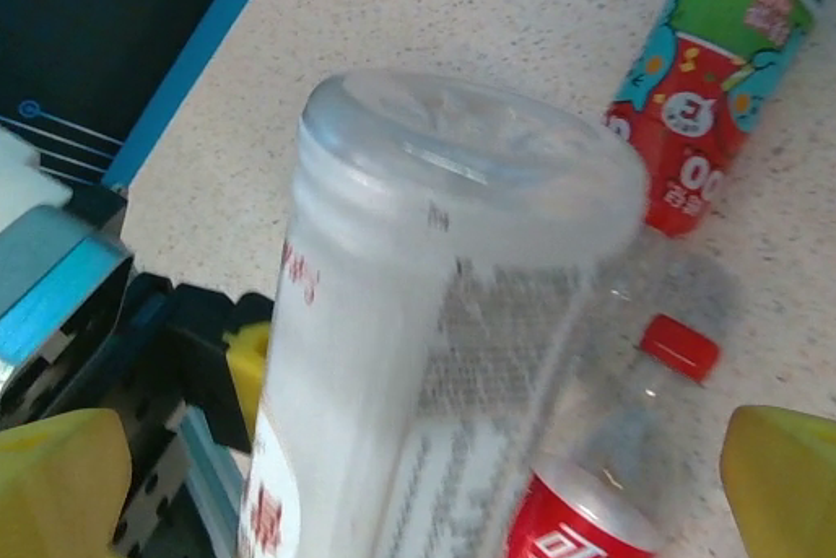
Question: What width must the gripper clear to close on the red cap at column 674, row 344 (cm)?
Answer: The breadth of the red cap at column 674, row 344 is about 2 centimetres.

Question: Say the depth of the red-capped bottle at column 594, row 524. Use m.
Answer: The camera sees the red-capped bottle at column 594, row 524 at a depth of 0.24 metres.

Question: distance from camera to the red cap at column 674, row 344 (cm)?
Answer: Measured from the camera, the red cap at column 674, row 344 is 26 centimetres away.

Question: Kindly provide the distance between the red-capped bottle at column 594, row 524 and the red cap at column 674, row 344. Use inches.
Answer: The Euclidean distance from the red-capped bottle at column 594, row 524 to the red cap at column 674, row 344 measures 3 inches.

